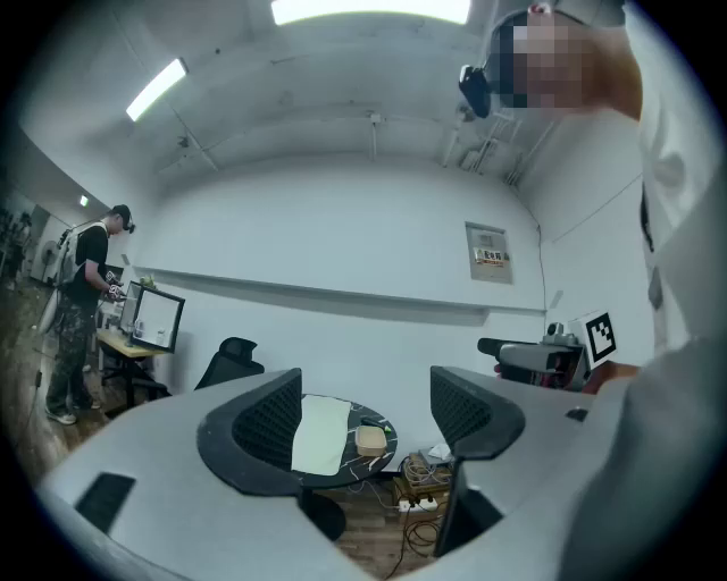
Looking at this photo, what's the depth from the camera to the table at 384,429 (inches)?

26.2 inches

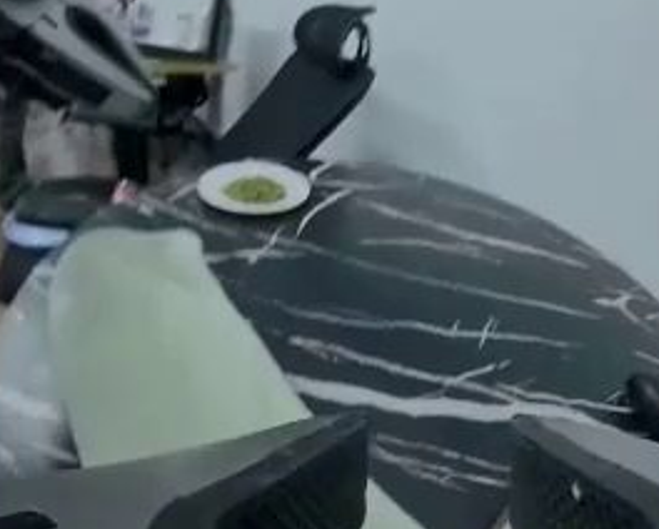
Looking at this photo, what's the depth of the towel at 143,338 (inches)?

12.1 inches

